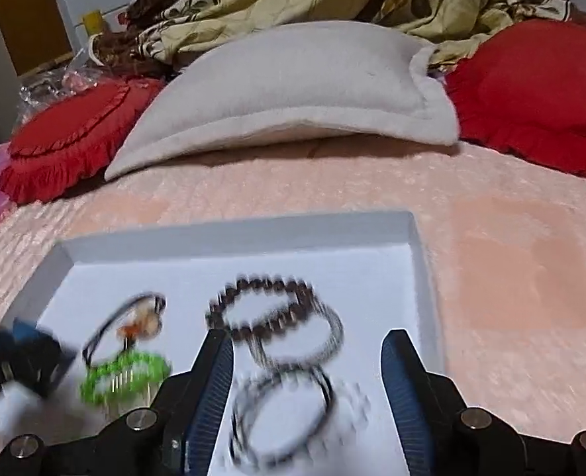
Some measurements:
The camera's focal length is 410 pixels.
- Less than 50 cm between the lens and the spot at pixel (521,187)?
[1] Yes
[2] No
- [1] Yes
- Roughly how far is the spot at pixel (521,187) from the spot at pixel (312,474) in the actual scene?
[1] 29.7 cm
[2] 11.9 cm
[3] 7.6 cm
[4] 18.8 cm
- [1] 29.7 cm
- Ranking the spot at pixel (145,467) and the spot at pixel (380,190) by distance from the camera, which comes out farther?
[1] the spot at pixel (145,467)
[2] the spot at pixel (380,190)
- [2] the spot at pixel (380,190)
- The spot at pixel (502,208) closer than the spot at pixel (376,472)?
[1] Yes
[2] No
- [2] No
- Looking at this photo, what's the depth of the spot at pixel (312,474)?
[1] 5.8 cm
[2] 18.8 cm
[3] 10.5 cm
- [2] 18.8 cm
